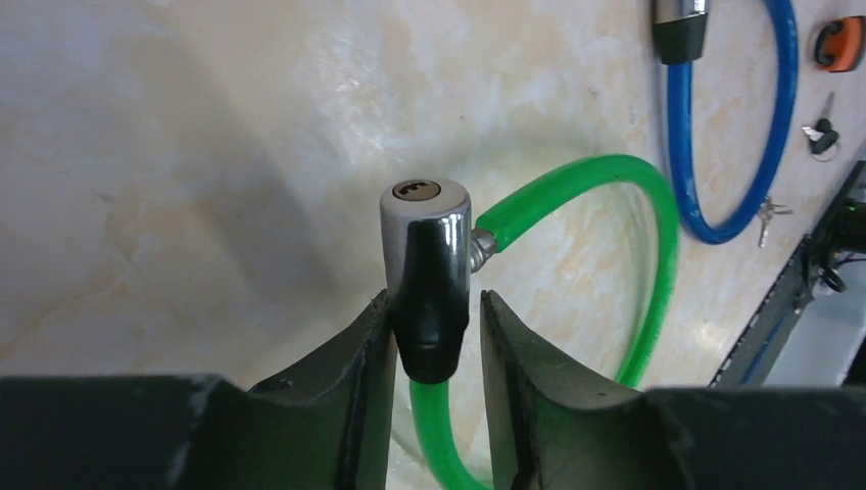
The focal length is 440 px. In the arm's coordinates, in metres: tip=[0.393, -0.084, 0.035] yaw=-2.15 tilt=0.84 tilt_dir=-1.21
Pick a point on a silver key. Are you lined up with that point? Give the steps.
Silver key: pixel (783, 211)
Going straight down, the gripper lands at: (404, 283)
Gap right in the image: about 0.435 m
Gap up in the image: about -0.011 m (measured in the arm's xy plane; from this camera angle, the point appears above the landing spot)
Image right, in the arm's axes = (cos(yaw), sin(yaw)) = (cos(-2.15), sin(-2.15)) = (-0.547, -0.837)
Image up, in the arm's axes = (-sin(yaw), cos(yaw)) = (0.837, -0.547)
Move = gap right * image right + gap up * image up = 0.435 * (-0.547, -0.837) + (-0.011) * (0.837, -0.547) = (-0.247, -0.358) m
Goal = tip + move = (0.393, -0.084) + (-0.247, -0.358) = (0.146, -0.442) m
Length of the move = sqrt((-0.247)^2 + (-0.358)^2) = 0.435 m
Lined up (within 0.02 m)? 0.435 >= 0.02, so no
